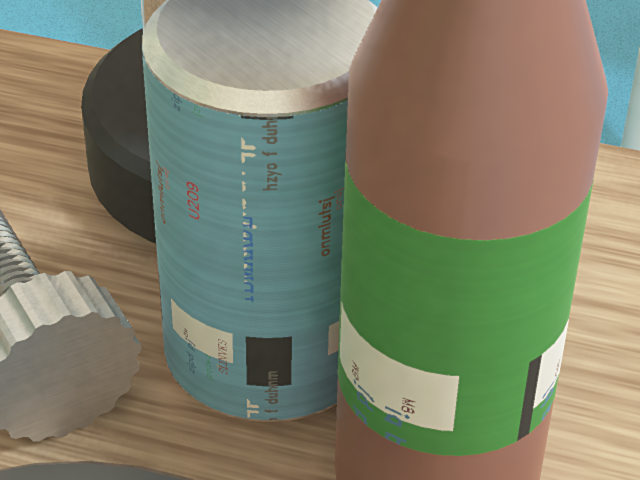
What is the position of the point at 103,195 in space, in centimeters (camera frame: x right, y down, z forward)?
(-7.4, -1.5, 51.6)

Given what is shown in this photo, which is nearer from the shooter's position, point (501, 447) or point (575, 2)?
point (575, 2)

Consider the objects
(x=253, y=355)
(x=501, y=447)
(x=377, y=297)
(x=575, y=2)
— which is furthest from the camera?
(x=253, y=355)

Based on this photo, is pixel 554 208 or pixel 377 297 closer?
pixel 554 208

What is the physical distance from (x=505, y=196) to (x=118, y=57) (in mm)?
234

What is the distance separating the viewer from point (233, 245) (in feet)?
1.321

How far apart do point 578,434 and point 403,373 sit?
9.7 cm

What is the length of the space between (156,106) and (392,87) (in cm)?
8.3

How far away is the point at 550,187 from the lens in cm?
33.8

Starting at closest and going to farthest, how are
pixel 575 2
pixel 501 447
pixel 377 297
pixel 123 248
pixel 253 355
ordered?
pixel 575 2, pixel 377 297, pixel 501 447, pixel 253 355, pixel 123 248

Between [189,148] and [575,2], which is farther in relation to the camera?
[189,148]

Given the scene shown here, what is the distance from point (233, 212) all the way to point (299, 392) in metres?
0.071

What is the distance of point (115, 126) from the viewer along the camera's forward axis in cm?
50.3

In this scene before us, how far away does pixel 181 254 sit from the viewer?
16.41 inches

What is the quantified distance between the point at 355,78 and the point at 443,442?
0.336 ft

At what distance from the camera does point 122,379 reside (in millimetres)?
445

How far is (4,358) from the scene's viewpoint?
41.6 centimetres

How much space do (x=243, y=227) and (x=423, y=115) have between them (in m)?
0.085

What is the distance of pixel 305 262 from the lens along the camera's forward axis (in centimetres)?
40.8

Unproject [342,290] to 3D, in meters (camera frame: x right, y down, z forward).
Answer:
(0.006, 0.013, 0.389)

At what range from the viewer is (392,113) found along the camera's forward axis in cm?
33.2

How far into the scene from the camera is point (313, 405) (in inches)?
17.62

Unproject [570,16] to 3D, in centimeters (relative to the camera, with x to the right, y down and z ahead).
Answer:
(5.4, -4.8, 32.4)
